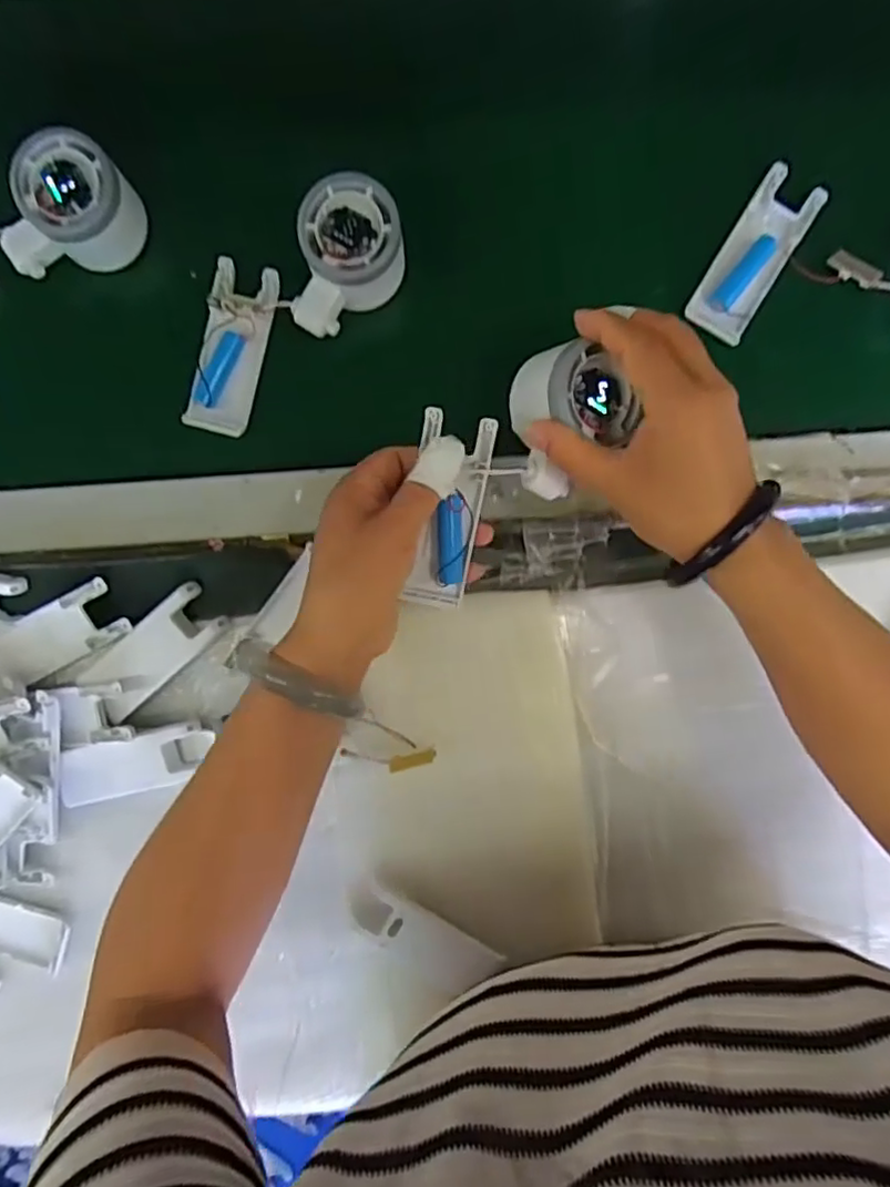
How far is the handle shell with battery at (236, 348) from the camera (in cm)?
43.3
